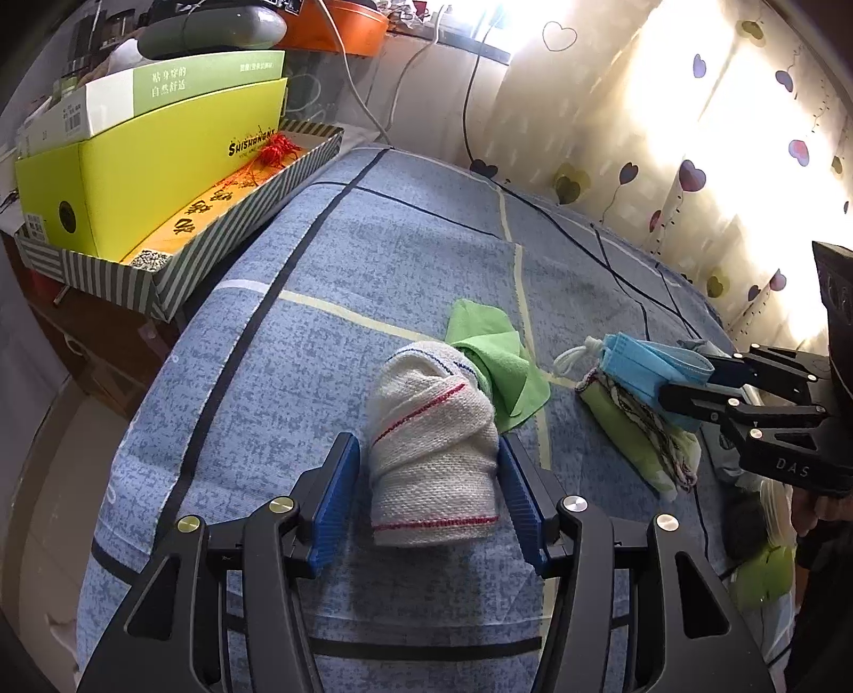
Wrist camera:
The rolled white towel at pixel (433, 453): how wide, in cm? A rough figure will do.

It's about 4 centimeters across.

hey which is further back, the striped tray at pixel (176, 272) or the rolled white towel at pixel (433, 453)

I'd go with the striped tray.

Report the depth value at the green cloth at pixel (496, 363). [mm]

The depth is 144 millimeters.

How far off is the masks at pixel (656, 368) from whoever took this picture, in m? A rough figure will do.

Depth: 0.15 meters.

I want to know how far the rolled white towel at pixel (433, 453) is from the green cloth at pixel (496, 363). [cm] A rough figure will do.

They're about 6 centimeters apart.

